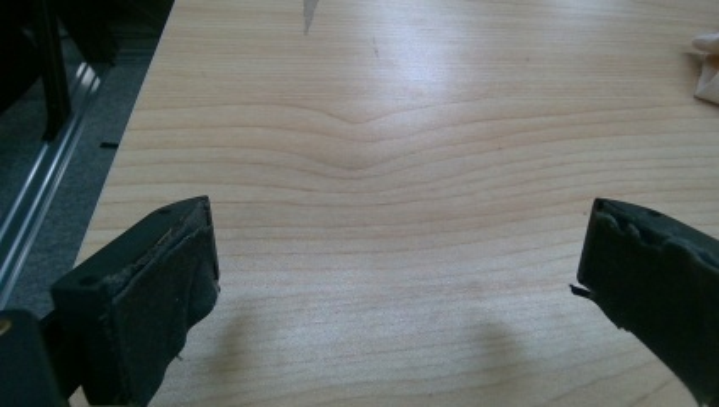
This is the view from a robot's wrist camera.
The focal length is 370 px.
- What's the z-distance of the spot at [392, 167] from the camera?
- It's roughly 0.142 meters from the lens.
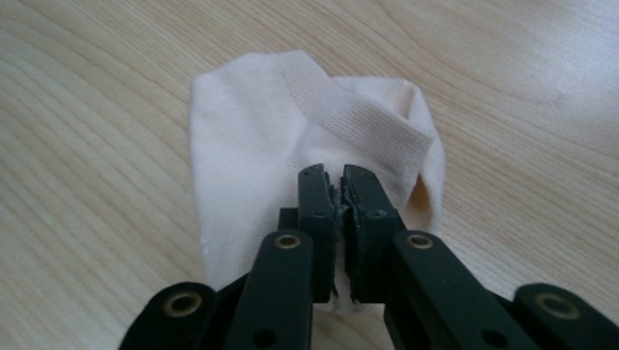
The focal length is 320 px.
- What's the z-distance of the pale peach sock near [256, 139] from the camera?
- It's roughly 0.095 meters from the lens.
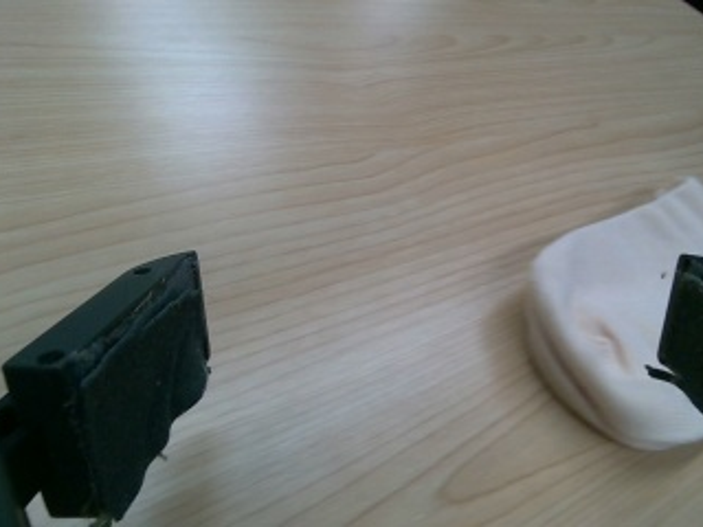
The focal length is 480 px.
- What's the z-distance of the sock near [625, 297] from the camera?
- It's roughly 0.181 meters from the lens.
